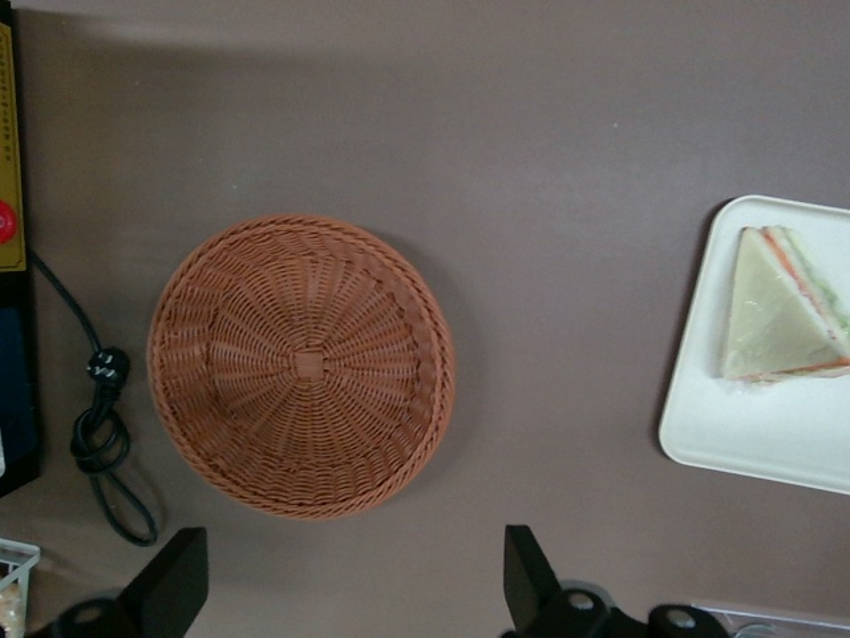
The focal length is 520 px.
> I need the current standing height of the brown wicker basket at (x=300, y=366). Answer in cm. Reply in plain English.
As it sits, the brown wicker basket at (x=300, y=366) is 5.8 cm tall.
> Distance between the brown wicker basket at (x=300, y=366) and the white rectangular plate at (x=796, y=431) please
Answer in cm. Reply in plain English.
Between the brown wicker basket at (x=300, y=366) and the white rectangular plate at (x=796, y=431), the distance is 50.2 cm.
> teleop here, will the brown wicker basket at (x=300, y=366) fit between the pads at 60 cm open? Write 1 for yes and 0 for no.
1
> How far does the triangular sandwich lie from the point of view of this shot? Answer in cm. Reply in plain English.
The triangular sandwich sits 45.6 cm from the camera.
